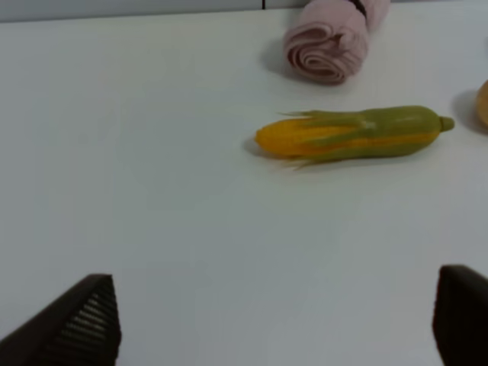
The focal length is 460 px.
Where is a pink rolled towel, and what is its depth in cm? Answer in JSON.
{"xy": [328, 46], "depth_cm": 48.1}
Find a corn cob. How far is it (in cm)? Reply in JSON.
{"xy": [354, 133], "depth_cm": 43.5}
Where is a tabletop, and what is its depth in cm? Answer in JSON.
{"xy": [153, 198], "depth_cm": 42.9}
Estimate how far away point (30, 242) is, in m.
0.399
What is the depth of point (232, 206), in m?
0.422
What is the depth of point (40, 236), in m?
0.403
